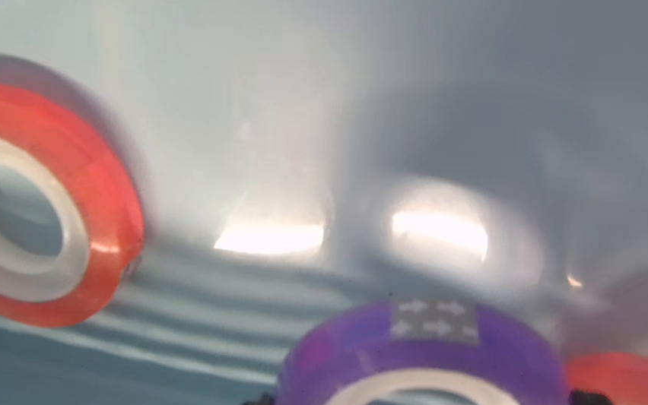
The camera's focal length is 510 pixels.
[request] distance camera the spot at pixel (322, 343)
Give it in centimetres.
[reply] 8.1 cm.
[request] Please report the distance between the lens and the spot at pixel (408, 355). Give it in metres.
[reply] 0.074 m.
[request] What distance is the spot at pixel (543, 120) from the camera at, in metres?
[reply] 0.089 m.
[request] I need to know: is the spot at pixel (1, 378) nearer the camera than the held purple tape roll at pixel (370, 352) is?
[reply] No.
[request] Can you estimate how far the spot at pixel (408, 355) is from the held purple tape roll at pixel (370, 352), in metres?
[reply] 0.006 m.
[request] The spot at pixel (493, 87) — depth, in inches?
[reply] 3.5 in.
